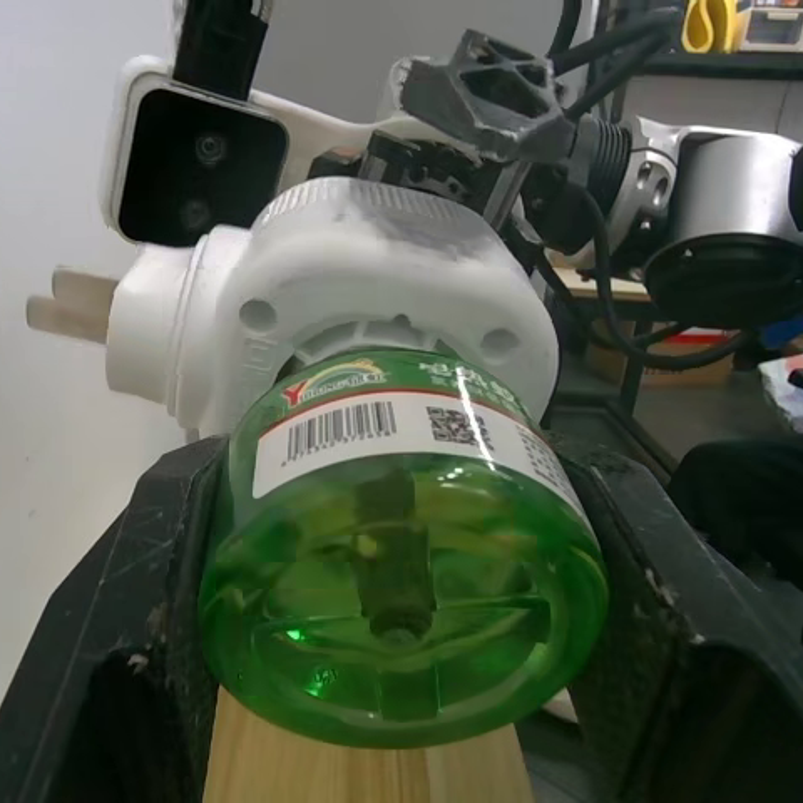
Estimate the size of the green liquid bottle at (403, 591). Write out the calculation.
Actual size: about 4.6 cm
Opposite edges: (403, 352), (403, 746)
Size in pixels = 746 - 352 = 394 px
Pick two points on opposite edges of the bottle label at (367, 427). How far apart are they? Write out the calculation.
Actual size: about 3.0 cm
Opposite edges: (270, 421), (541, 439)
Size in pixels = sqrt((541 - 270)^2 + (439 - 421)^2) = 272 px
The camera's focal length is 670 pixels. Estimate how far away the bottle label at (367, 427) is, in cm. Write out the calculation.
Distance from the camera = focal length * actual size / size in pixels = 670 * 3.0 / 272 = 7.4 cm
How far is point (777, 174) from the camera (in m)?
0.253
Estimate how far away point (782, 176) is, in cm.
25.3
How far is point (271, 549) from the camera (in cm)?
6.4
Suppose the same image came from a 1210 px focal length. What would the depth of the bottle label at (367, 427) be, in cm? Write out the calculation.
Distance from the camera = focal length * actual size / size in pixels = 1210 * 3.0 / 272 = 13.3 cm
